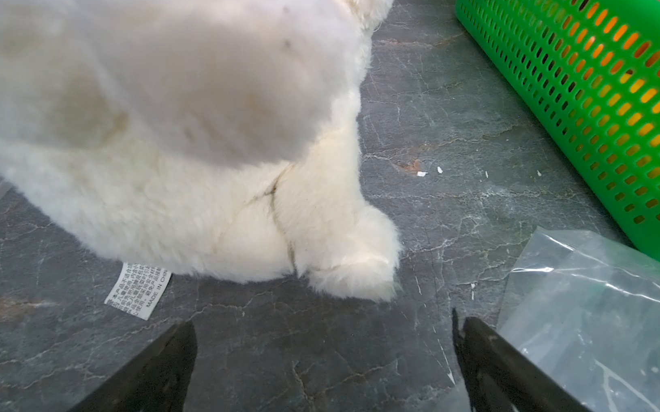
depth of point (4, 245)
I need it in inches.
6.0
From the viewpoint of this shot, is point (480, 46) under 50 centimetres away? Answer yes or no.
Yes.
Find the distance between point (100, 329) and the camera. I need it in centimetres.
13.7
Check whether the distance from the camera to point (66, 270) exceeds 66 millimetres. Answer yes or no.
Yes.
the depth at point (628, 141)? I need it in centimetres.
15.8
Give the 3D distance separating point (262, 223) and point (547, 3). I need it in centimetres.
24.2
